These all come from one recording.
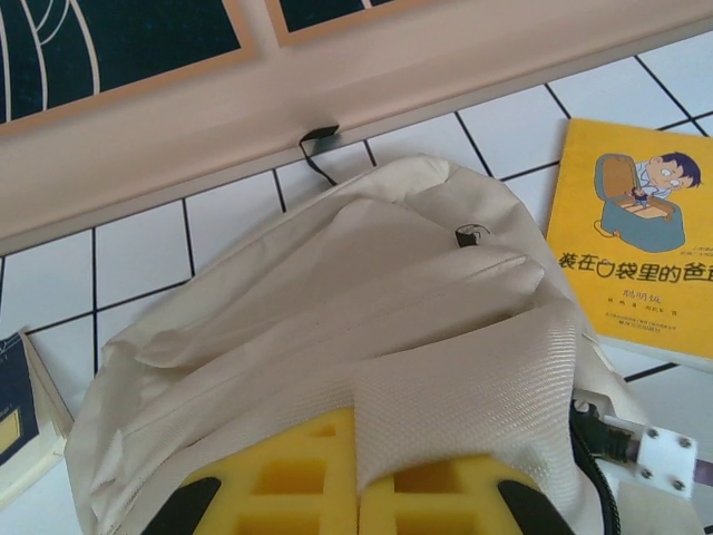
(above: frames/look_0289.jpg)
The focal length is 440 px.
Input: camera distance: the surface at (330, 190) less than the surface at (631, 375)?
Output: no
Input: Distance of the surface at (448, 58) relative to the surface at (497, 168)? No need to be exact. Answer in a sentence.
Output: The surface at (497, 168) and the surface at (448, 58) are 5 inches apart.
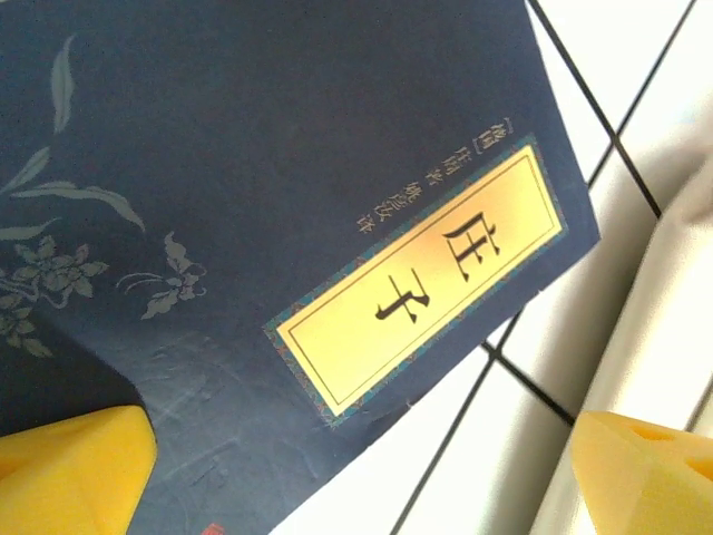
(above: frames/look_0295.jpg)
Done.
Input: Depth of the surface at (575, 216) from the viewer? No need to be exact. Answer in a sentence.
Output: From the lens, the surface at (575, 216) is about 6 inches away.
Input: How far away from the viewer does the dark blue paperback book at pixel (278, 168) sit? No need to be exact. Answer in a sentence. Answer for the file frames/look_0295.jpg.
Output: Measured from the camera, the dark blue paperback book at pixel (278, 168) is 4 inches away.
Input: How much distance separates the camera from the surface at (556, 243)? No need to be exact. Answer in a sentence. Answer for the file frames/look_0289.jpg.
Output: The camera is separated from the surface at (556, 243) by 15 inches.
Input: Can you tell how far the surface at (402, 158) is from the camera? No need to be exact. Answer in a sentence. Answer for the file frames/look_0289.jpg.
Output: The camera is separated from the surface at (402, 158) by 16 inches.
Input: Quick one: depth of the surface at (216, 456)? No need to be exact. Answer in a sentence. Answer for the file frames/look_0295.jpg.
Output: The z-distance from the camera to the surface at (216, 456) is 4 inches.
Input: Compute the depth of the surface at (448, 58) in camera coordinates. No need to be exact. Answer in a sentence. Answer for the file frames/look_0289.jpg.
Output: The surface at (448, 58) sits 18 inches from the camera.
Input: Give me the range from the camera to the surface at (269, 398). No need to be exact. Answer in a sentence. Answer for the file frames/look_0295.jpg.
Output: The range from the camera to the surface at (269, 398) is 4 inches.
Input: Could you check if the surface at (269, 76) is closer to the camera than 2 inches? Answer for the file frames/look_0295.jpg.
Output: no
